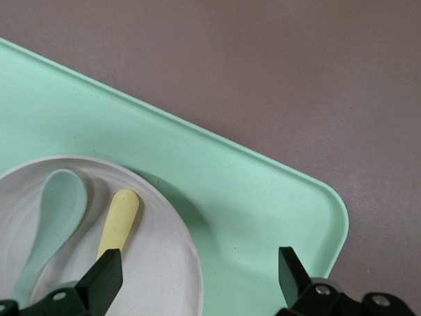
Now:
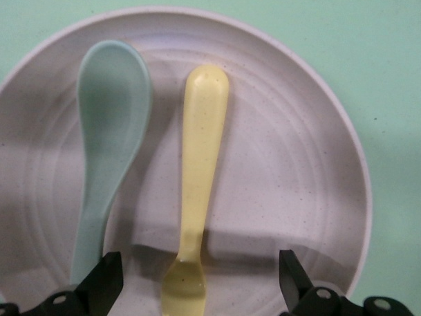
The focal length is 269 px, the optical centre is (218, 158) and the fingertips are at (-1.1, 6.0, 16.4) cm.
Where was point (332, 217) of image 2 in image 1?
[187, 307]
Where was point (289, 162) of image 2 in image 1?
[169, 261]
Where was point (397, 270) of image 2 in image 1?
out of view
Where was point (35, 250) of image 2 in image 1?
out of view
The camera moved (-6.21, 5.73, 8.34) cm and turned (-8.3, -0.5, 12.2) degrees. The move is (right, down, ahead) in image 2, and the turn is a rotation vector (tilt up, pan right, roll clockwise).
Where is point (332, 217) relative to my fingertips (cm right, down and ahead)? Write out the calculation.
Match in image 1: (187, 307)
Lens distortion: small
With the camera's turn undone = (187, 307) rotated by (8.3, 0.5, -12.2) degrees = (217, 262)
Shift in x = 217 − 332 = -115 px
Pixels from centre = 217 − 218 = -1 px
Depth = (focal length × move right − pixels from centre × move ahead) ÷ shift = (269 × (-6.21) − (-1) × 8.34) ÷ (-115) = (-1670.49 − (-8.34)) ÷ (-115) = -1662.15 ÷ (-115) = 14.5 cm
Right of the camera = (x − centre x) × depth ÷ focal length = (332 − 218) × 14.5 ÷ 269 = 6.1 cm
Down from the camera = (y − centre y) × depth ÷ focal length = (217 − 158) × 14.5 ÷ 269 = 3.2 cm
Offset = (right, down, depth) − fingertips = (6.1, 3.2, 14.5) − (-1.1, 6.0, 16.4) = (7.2, -2.8, -1.9) cm
Would closing now pinch that exact spot? no
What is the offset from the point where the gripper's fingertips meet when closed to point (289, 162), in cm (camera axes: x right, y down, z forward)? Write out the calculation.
Match in image 1: (169, 261)
Lens distortion: small
With the camera's turn undone = (169, 261) rotated by (8.3, 0.5, -12.2) degrees = (191, 226)
Shift in x = 191 − 289 = -98 px
Pixels from centre = 191 − 218 = -27 px
Depth = (focal length × move right − pixels from centre × move ahead) ÷ shift = (269 × (-6.21) − (-27) × 8.34) ÷ (-98) = (-1670.49 − (-225.18)) ÷ (-98) = -1445.31 ÷ (-98) = 14.7 cm
Right of the camera = (x − centre x) × depth ÷ focal length = (289 − 218) × 14.7 ÷ 269 = 3.9 cm
Down from the camera = (y − centre y) × depth ÷ focal length = (162 − 158) × 14.7 ÷ 269 = 0.2 cm
Offset = (right, down, depth) − fingertips = (3.9, 0.2, 14.7) − (-1.1, 6.0, 16.4) = (5.0, -5.8, -1.7) cm
Would closing now pinch that exact spot? no
